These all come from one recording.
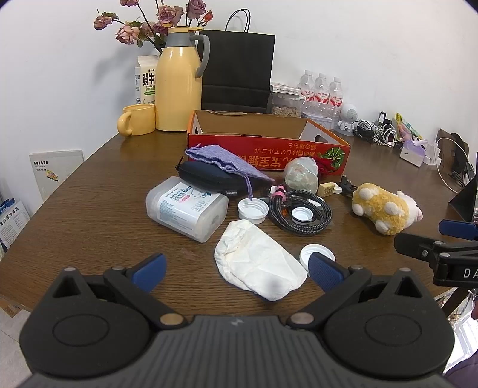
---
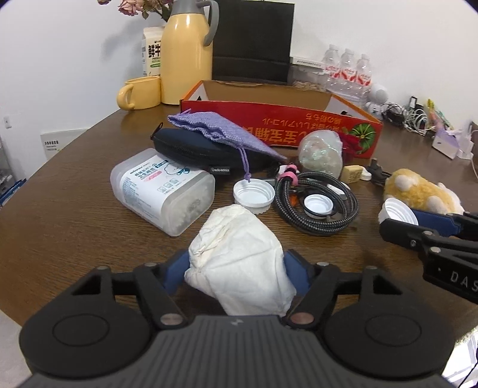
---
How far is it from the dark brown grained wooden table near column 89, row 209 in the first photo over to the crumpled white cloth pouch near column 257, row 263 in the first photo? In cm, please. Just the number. 25.3
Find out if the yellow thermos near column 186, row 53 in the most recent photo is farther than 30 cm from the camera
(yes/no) yes
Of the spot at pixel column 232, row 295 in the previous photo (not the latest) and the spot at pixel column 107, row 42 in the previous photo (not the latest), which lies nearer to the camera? spot at pixel column 232, row 295 in the previous photo (not the latest)
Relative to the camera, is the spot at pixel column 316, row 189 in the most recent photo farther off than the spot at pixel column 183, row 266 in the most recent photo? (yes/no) yes
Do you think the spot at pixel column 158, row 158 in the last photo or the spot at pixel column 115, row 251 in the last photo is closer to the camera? spot at pixel column 115, row 251 in the last photo
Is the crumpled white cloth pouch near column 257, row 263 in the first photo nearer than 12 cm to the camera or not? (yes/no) no
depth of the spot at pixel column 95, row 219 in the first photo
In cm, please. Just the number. 26.6
